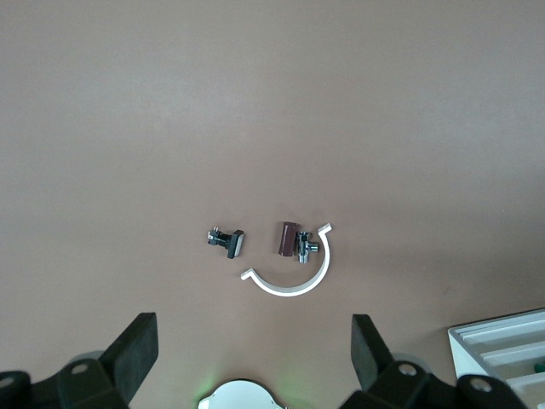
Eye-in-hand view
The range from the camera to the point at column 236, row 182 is 623 mm.
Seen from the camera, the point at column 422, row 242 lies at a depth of 631 mm.
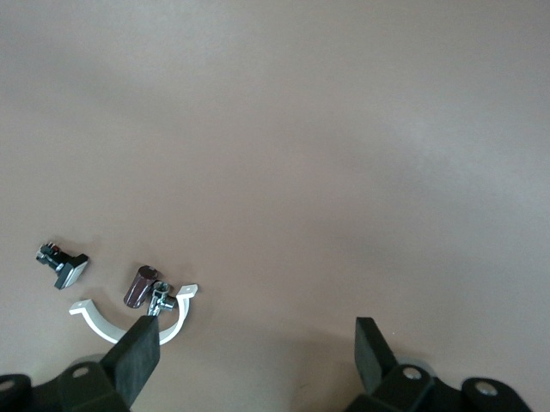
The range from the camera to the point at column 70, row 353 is 560 mm.
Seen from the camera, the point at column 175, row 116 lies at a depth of 415 mm.
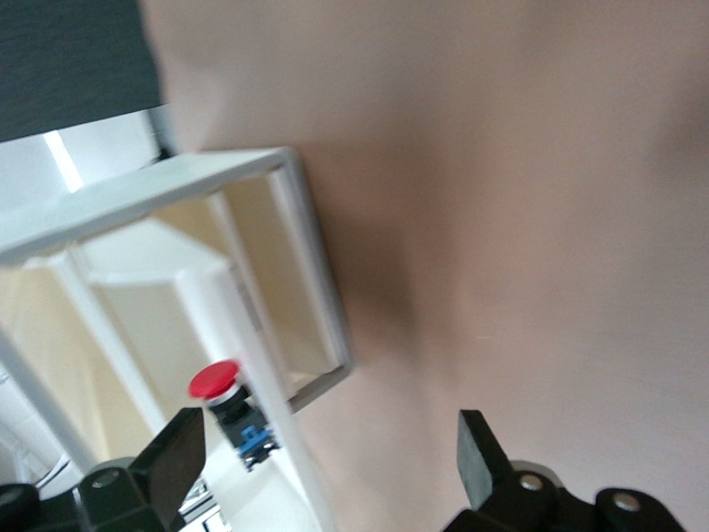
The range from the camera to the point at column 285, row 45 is 365 mm.
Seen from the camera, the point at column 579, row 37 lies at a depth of 181 mm.
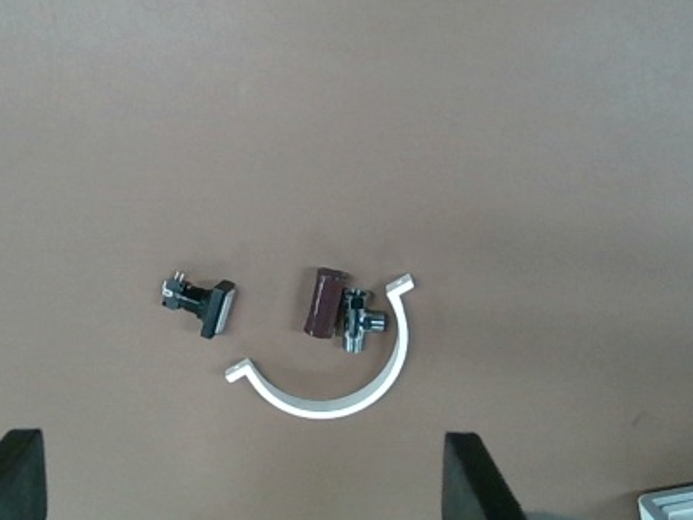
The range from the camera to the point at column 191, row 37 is 587 mm.
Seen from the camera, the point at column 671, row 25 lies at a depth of 609 mm.
